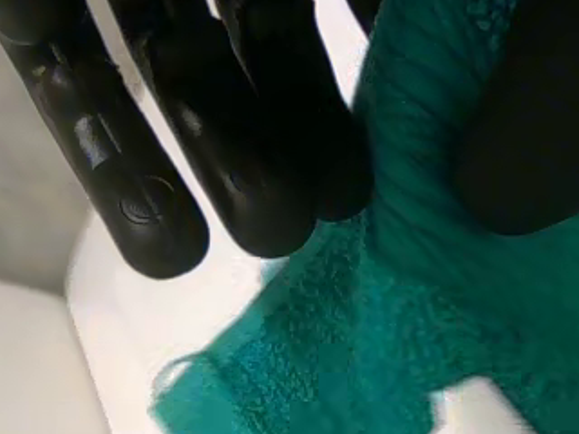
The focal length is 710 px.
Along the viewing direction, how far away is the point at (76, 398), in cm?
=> 54.8 centimetres.
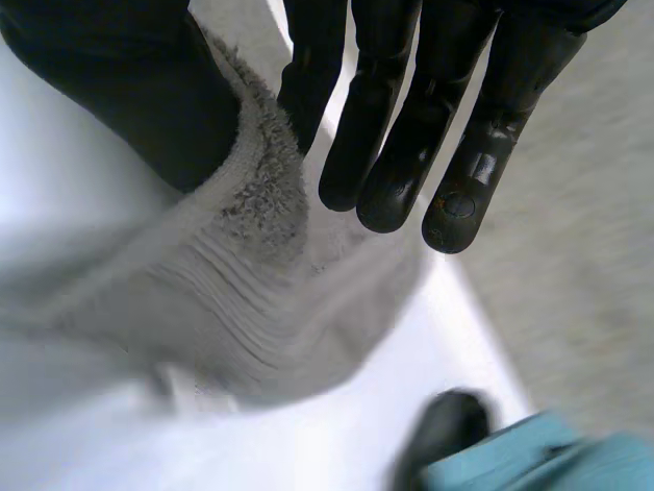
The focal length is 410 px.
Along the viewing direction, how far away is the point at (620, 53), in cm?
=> 51.3 centimetres.
